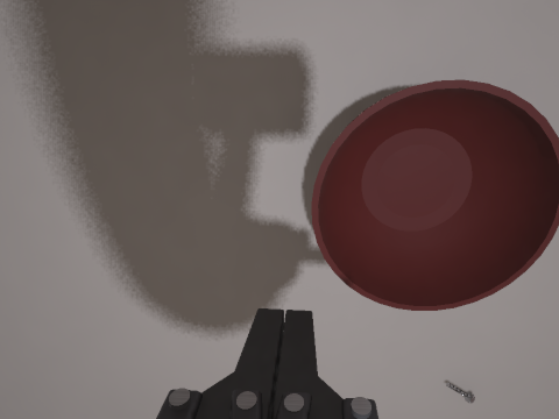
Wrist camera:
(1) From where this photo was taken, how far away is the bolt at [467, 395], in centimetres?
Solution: 24.1 cm.
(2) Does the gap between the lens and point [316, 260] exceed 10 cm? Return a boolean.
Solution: True
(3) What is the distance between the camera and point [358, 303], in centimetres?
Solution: 22.5 cm.
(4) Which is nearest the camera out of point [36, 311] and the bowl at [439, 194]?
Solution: The bowl at [439, 194].
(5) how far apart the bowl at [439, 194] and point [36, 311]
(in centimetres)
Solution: 27.6 cm.
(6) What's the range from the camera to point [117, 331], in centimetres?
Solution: 25.9 cm.
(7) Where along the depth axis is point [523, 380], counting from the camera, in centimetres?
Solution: 23.5 cm.
